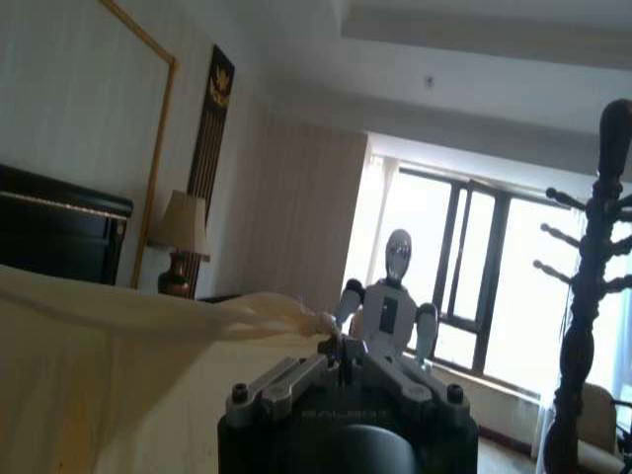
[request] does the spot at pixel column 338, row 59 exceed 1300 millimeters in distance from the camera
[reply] yes
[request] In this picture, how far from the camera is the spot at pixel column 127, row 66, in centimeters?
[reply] 193.3 centimeters
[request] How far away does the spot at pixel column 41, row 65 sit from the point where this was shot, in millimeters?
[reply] 1519 millimeters
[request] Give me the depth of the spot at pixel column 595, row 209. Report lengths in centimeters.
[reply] 99.4 centimeters
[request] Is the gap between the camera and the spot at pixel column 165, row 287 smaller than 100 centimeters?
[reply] no
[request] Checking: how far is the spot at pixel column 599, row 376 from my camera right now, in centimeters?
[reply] 361.0 centimeters
